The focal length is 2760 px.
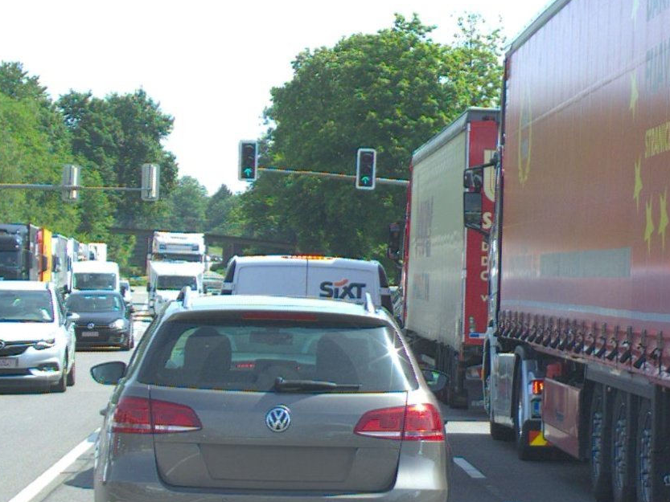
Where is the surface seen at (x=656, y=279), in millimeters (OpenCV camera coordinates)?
(2067, 178, 17686)

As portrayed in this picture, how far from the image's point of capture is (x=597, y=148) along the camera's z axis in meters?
21.4

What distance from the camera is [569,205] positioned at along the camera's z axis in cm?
2375

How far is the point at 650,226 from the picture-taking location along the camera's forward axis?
18162 millimetres

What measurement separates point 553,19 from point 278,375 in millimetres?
13069

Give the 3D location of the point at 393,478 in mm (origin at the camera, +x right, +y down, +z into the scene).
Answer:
(271, 1048, 12763)

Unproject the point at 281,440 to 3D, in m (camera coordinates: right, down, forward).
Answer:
(-0.25, 0.87, 12.72)

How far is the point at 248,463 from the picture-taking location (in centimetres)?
1275

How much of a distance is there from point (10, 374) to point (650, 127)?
23102 mm

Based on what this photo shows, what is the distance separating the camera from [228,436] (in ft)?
41.8

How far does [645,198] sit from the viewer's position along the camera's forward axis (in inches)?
727

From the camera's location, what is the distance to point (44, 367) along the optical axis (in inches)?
1586

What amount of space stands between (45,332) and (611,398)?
67.7 ft

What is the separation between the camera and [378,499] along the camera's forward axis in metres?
12.7

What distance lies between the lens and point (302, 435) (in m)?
12.7
